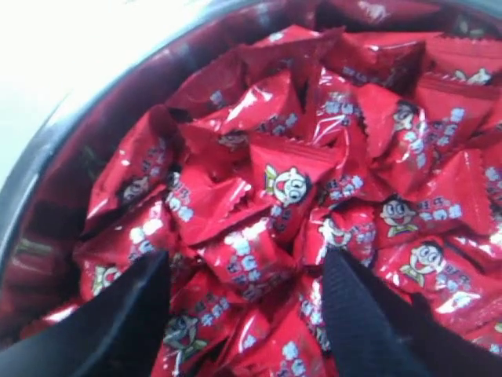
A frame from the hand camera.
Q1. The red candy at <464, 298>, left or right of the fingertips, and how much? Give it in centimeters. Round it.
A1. 7 centimeters right

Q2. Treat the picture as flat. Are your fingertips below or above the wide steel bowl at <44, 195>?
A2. below

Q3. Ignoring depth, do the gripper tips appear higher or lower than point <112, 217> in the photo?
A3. lower

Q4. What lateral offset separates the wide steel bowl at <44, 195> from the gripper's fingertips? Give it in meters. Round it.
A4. 0.06 meters left

